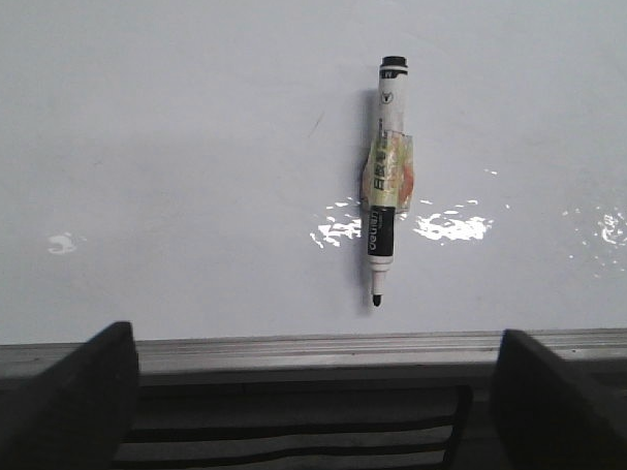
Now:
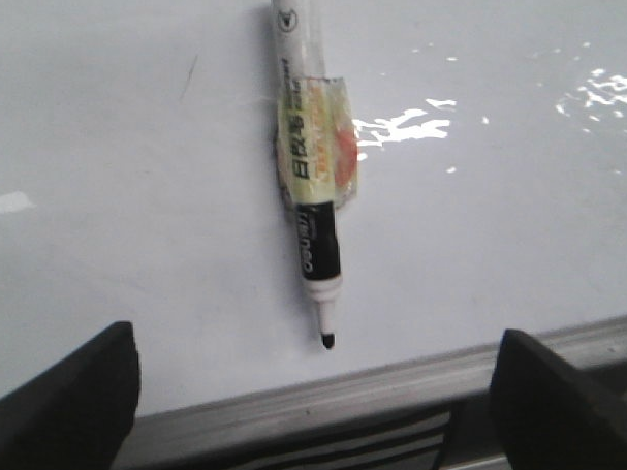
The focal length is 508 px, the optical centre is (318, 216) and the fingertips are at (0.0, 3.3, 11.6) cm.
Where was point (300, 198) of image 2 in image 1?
[375, 202]
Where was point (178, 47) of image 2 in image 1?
[313, 106]
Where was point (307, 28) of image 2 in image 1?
[397, 103]
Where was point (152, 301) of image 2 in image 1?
[265, 258]
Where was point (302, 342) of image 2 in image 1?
[356, 305]
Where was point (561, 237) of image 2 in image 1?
[544, 264]
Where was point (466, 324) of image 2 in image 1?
[471, 314]
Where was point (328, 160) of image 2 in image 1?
[397, 181]
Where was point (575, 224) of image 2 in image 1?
[555, 257]
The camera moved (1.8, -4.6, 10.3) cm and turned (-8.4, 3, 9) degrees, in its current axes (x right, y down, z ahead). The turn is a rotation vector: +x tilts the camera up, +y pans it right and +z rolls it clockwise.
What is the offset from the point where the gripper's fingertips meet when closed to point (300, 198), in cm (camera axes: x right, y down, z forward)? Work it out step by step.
Match in image 1: (375, 202)
Lens distortion: small
Corrected for the turn = (375, 202) rotated by (8.4, -3, -9) degrees = (340, 120)
Shift in y = 120 - 198 = -78 px
Pixels from centre = 120 - 216 = -96 px
Depth = (focal length * move down - pixels from centre * move ahead) / shift = (508 * (-4.6) - (-96) * 10.3) / (-78) = (-2336.8 - (-988.8)) / (-78) = -1348 / (-78) = 17.3 cm
Right of the camera = (x - centre x) * depth / focal length = (300 - 318) * 17.3 / 508 = -0.6 cm
Down from the camera = (y - centre y) * depth / focal length = (198 - 216) * 17.3 / 508 = -0.6 cm
From the fingertips = (right, down, depth) - fingertips = (-0.6, -0.6, 17.3) - (0.0, 3.3, 11.6) = (-0.6, -3.9, 5.7) cm
Between the fingers? no
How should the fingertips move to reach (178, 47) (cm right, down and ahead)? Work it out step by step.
Match in image 1: (313, 106)
Lens distortion: small
Corrected for the turn = (313, 106) rotated by (8.4, -3, -9) degrees = (262, 29)
Shift in x = 262 - 178 = 84 px
Pixels from centre = 262 - 318 = -56 px
Depth = (focal length * move right - pixels from centre * move ahead) / shift = (508 * 1.8 - (-56) * 10.3) / 84 = (914.4 - (-576.8)) / 84 = 1491.2 / 84 = 17.8 cm
Right of the camera = (x - centre x) * depth / focal length = (178 - 318) * 17.8 / 508 = -4.9 cm
Down from the camera = (y - centre y) * depth / focal length = (47 - 216) * 17.8 / 508 = -5.9 cm
From the fingertips = (right, down, depth) - fingertips = (-4.9, -5.9, 17.8) - (0.0, 3.3, 11.6) = (-4.9, -9.2, 6.2) cm
Between the fingers? no
